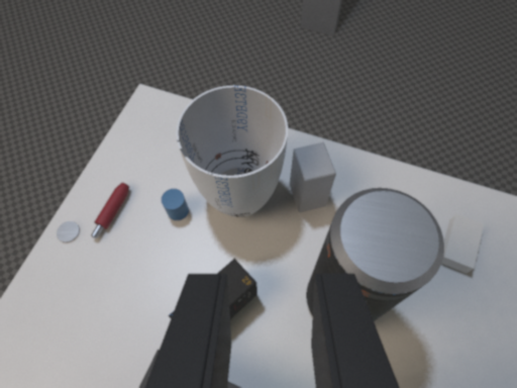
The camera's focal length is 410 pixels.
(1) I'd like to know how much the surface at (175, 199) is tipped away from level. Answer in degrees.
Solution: 0°
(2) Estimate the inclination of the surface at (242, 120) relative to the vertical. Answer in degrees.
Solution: 4°
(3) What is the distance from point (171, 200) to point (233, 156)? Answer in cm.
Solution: 7 centimeters
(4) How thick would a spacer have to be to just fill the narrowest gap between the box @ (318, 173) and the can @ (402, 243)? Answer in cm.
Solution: 5 centimeters
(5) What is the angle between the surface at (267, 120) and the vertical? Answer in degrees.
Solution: 2°
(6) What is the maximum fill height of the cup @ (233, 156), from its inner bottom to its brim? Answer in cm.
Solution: 9 centimeters
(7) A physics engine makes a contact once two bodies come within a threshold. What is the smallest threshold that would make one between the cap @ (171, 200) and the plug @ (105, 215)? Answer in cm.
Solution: 4 centimeters
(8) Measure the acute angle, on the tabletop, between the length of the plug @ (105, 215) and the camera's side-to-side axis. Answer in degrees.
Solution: 68°
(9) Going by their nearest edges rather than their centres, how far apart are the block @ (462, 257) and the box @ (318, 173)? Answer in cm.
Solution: 10 centimeters
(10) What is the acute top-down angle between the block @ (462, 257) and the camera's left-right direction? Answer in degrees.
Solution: 65°
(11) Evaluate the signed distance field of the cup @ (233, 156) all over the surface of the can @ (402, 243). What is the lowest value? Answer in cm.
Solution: 6 centimeters
